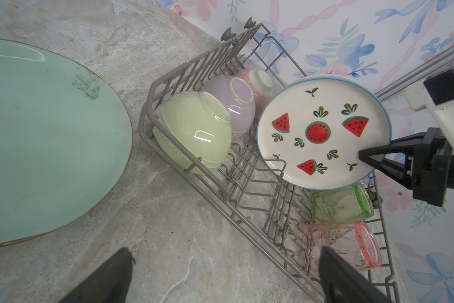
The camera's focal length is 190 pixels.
Would lifting the watermelon plate seen at x=323, y=131 straight up in the picture leave it on the right side of the image?

Yes.

In a selfie-style mirrored version of this photo, is the watermelon plate seen at x=323, y=131 on the left side?

Yes.

